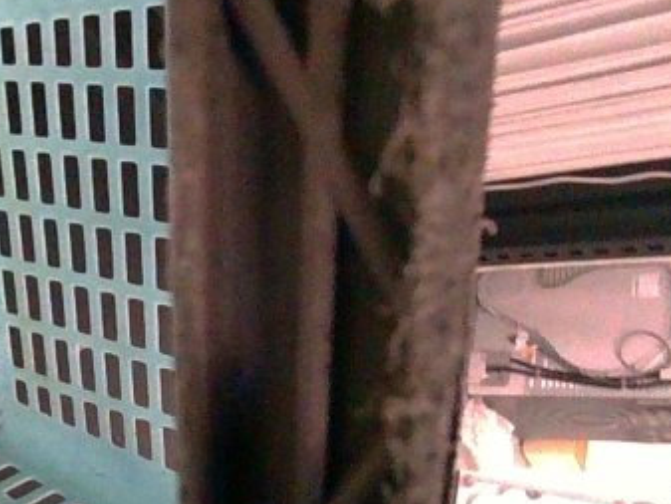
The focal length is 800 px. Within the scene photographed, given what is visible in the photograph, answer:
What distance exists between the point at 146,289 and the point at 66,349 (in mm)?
58

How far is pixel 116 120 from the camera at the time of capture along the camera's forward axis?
0.932 ft

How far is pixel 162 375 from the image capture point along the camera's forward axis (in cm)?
29.7

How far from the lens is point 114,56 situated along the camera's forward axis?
278 millimetres

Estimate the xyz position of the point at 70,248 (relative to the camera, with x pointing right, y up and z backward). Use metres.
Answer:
(-0.106, 0.002, -0.310)

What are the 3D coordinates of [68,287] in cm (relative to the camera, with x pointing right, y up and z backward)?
(-10.9, -1.4, -31.5)

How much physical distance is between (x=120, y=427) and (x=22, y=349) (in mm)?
62

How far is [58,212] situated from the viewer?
0.309 meters

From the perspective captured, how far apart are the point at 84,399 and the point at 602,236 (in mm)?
660

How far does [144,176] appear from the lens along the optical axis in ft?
0.930

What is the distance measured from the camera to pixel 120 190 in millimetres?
290

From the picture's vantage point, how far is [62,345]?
324 millimetres

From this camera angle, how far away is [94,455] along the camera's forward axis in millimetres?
325

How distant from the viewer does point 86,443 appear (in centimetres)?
32.7

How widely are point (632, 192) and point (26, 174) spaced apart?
26.70 inches

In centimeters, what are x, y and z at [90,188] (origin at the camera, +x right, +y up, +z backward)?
(-9.3, 2.4, -29.7)
